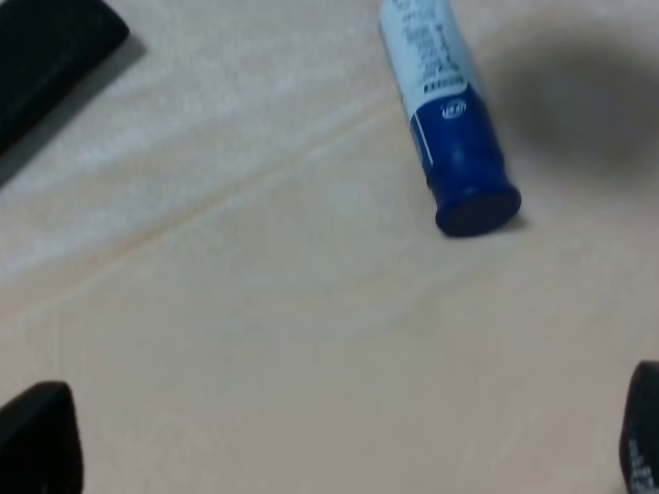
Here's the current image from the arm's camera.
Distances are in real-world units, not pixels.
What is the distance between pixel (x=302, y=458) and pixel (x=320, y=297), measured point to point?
3.6 inches
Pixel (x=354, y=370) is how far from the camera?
14.1 inches
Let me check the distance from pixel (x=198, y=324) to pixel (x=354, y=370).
3.3 inches
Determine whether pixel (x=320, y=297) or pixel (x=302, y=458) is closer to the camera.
pixel (x=302, y=458)
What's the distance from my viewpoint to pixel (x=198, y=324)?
14.3 inches
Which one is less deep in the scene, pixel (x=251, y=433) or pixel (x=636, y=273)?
pixel (x=251, y=433)
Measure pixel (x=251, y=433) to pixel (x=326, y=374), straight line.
1.9 inches
